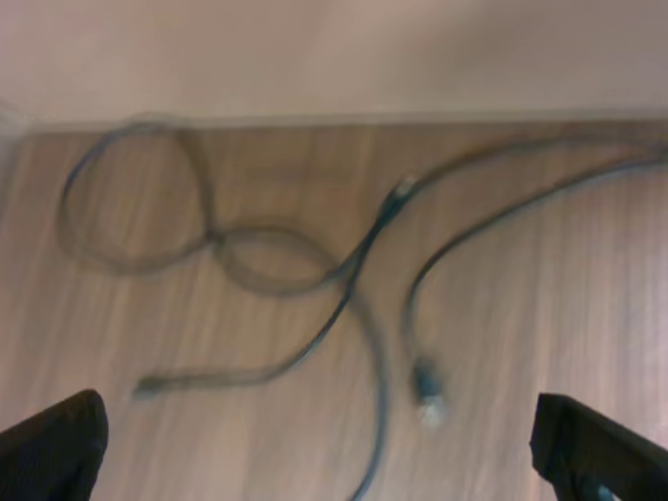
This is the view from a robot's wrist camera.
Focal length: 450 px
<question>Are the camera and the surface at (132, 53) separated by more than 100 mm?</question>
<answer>Yes</answer>
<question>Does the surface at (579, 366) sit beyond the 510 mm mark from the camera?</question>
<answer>No</answer>
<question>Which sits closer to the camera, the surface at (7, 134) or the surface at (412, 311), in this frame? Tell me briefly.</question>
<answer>It looks like the surface at (412, 311) is nearer.</answer>
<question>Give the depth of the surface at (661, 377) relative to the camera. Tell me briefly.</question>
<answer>Close to 240 mm.</answer>
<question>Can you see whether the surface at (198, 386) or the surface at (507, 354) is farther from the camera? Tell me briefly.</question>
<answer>The surface at (198, 386) is farther.</answer>
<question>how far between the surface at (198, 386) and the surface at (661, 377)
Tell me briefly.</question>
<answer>Just about 291 mm.</answer>
